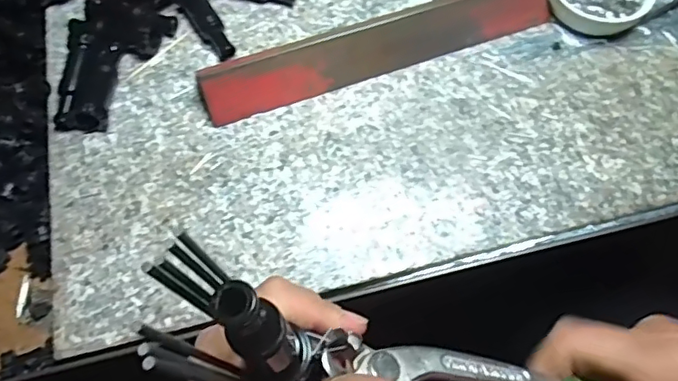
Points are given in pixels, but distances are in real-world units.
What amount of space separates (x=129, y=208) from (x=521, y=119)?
10.43 inches

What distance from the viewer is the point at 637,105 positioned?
1.302 feet

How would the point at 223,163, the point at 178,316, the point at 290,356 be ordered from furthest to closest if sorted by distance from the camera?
1. the point at 223,163
2. the point at 178,316
3. the point at 290,356

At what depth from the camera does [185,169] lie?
0.367 m

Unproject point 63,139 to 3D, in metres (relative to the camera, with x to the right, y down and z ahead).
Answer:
(-0.184, -0.035, 0.377)

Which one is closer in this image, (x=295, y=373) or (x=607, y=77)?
(x=295, y=373)

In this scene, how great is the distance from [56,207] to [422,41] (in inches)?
10.59

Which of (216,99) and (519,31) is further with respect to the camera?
(519,31)

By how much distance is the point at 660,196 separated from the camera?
14.41 inches

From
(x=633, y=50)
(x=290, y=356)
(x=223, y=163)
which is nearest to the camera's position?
(x=290, y=356)

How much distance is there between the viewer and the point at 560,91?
0.399m

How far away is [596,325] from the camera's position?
9.87 inches

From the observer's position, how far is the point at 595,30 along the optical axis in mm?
408

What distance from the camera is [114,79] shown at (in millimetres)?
387

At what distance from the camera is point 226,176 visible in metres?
0.366

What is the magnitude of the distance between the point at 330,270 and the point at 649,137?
0.764 feet

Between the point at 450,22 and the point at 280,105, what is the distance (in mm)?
138

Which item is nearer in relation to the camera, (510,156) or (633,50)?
(510,156)

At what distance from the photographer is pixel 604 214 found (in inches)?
14.19

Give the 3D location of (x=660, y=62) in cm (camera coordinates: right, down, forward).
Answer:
(23.3, -9.3, 41.1)

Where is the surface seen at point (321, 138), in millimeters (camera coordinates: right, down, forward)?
(-12, -35, 379)

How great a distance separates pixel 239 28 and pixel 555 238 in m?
0.264

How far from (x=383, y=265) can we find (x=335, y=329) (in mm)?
116
